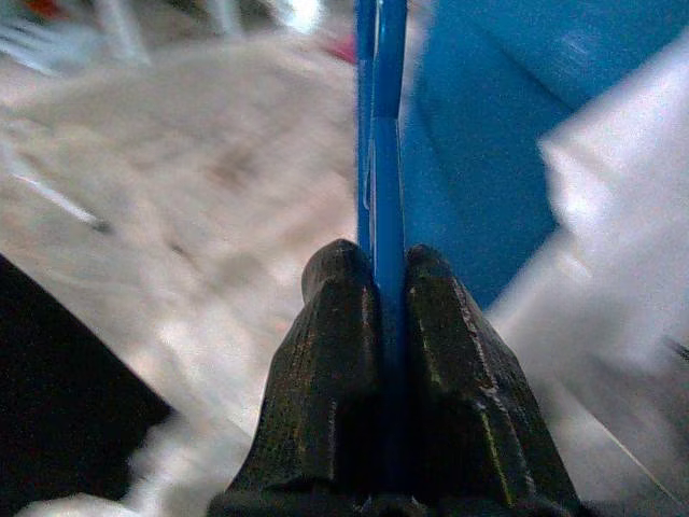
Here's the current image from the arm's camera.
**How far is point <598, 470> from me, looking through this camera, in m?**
0.804 m

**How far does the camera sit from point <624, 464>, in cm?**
81.3 cm

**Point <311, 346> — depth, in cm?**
6.2 cm

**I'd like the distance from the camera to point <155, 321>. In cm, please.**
92.8 cm

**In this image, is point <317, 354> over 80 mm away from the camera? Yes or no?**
no

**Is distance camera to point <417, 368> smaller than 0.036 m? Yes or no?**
no

